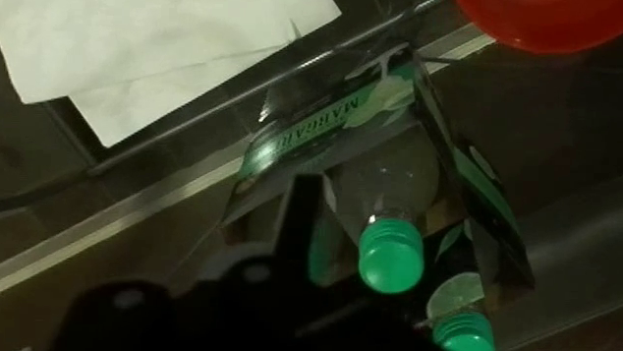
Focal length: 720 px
Operator: Along the viewing direction, how far away is pixel 43,313? [cm]
Robot: 115.9
Operator: Can you tell how far pixel 526,23 is from the camera? [cm]
Robot: 36.4
Operator: Pick the farther one: pixel 543,79 or pixel 405,161.
Robot: pixel 543,79
